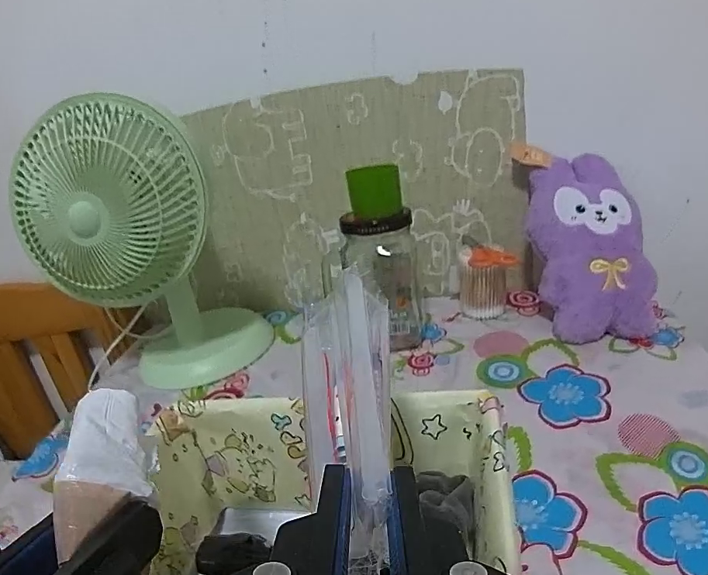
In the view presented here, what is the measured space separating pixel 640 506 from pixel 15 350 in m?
0.925

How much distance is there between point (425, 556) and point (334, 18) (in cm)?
56.3

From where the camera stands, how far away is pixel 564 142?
20.46 inches

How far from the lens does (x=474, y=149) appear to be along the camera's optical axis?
1.771 ft

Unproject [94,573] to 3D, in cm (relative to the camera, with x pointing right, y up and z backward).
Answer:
(-6.7, -6.9, -9.2)

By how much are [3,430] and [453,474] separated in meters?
0.979

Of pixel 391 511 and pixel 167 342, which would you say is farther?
pixel 167 342

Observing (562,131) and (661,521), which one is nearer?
(661,521)

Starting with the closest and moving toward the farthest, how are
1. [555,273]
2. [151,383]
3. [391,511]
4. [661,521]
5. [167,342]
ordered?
1. [391,511]
2. [661,521]
3. [555,273]
4. [151,383]
5. [167,342]

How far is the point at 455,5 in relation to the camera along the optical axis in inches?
18.79

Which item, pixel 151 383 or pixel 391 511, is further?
pixel 151 383

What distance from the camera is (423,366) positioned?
0.453m

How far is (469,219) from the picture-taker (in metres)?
0.572

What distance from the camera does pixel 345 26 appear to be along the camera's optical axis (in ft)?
1.652

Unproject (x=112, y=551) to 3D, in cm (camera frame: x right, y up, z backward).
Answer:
(-6.6, -6.8, -10.2)

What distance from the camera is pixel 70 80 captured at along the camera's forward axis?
547 millimetres

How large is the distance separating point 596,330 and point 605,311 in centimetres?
2.2

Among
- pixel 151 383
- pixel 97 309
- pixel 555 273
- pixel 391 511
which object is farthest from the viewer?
pixel 97 309

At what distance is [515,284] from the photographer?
582mm

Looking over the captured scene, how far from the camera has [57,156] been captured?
1.183 feet

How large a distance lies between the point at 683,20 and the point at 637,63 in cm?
10.4

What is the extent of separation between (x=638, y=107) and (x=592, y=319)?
28.9 centimetres

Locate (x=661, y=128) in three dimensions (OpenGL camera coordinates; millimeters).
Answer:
(379, 217, -489)
